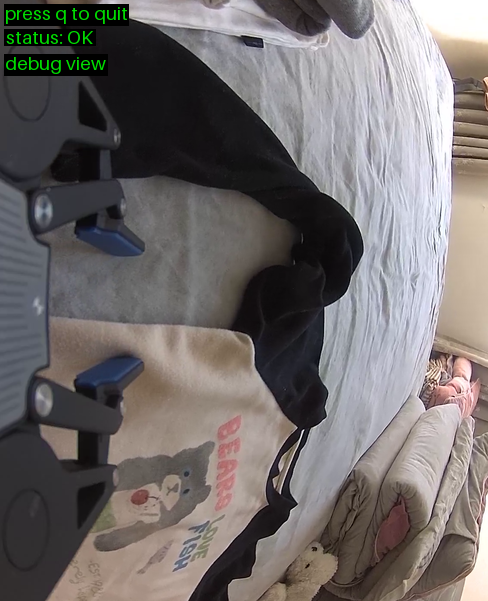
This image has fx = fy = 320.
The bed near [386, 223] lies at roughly 18 in from the camera.
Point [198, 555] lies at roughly 11 in from the camera.
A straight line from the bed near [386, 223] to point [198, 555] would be 20 in long.
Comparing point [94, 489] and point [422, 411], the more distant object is point [422, 411].
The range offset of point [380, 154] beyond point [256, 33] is 9 in.
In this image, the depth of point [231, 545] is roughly 13 in.
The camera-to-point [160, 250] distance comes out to 7 in.
